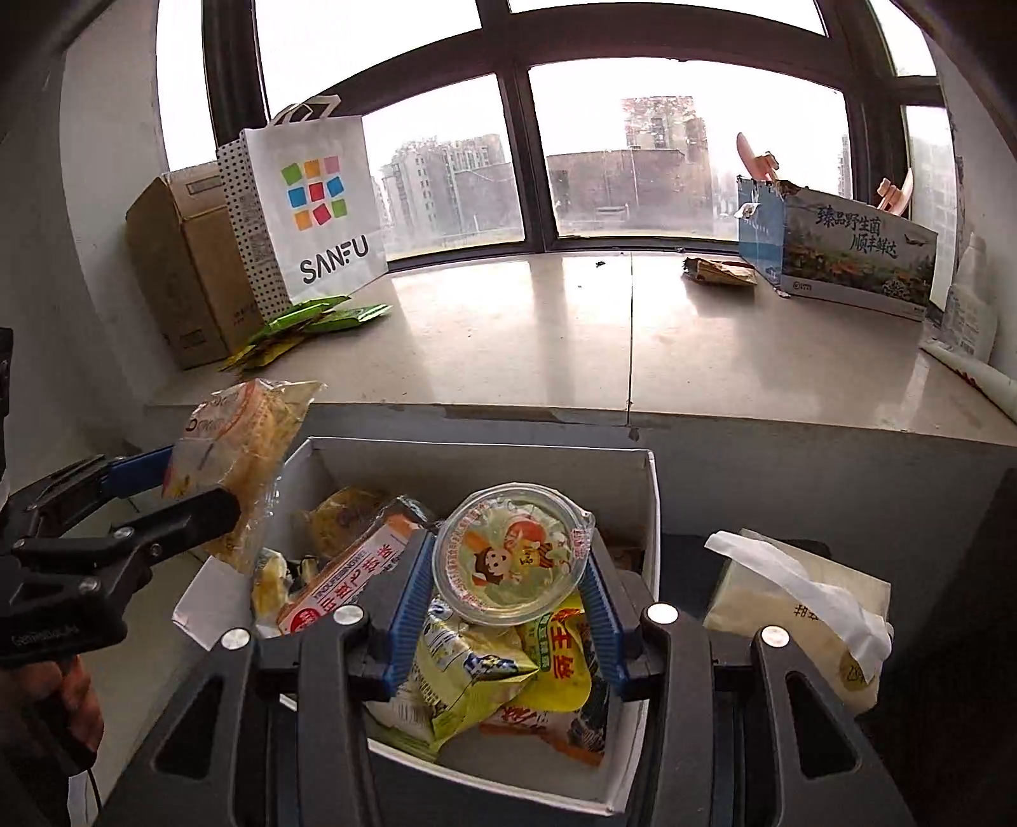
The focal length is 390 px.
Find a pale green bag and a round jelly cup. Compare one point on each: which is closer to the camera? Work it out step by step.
Pale green bag: at (464, 675), depth ≈ 17.5 cm
Round jelly cup: at (512, 554), depth ≈ 11.5 cm
Depths: 11.5 < 17.5
Closer: round jelly cup
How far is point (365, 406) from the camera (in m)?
0.337
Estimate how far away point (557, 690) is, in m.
0.178
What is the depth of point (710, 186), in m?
0.551
